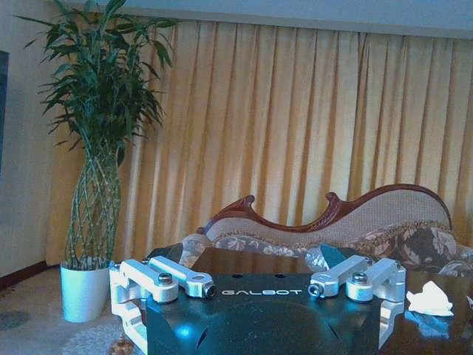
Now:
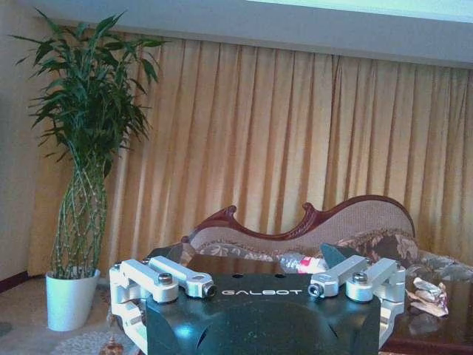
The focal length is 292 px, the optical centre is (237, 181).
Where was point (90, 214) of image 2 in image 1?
[103, 204]
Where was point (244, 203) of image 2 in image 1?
[263, 193]
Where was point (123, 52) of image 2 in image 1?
[134, 34]
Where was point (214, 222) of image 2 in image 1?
[231, 212]
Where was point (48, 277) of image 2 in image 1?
[62, 268]
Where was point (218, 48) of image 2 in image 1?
[235, 29]
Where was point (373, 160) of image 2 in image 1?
[403, 146]
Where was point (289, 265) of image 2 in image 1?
[317, 263]
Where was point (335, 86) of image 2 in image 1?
[361, 67]
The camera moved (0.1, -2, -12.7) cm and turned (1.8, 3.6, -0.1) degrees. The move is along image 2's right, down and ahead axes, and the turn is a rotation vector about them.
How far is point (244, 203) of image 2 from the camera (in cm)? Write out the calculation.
Same point in image 1: (263, 193)
Lens distortion: small
With the camera's turn undone = (263, 193) rotated by (-1.8, -3.6, 0.1) degrees = (245, 202)
Disparity in x = 245 - 244 = 1 px, too small to triangulate
Depth: about 267.8 cm
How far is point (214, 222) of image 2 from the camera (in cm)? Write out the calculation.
Same point in image 1: (231, 212)
Lens distortion: small
With the camera's turn undone = (231, 212) rotated by (-1.8, -3.6, 0.1) degrees = (212, 221)
Disparity in x = 212 - 214 = -2 px, too small to triangulate
Depth: about 211.2 cm
